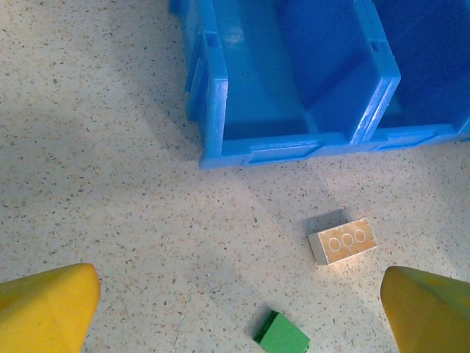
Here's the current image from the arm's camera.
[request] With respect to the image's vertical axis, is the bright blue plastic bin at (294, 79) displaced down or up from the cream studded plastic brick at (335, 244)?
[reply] Up
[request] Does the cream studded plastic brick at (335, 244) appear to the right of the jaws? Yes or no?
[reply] Yes
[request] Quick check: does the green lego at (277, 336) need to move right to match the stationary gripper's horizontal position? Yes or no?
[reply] No
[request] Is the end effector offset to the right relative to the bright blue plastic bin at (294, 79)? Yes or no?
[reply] No
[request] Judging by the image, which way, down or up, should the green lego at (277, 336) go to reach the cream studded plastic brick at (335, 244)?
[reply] Up
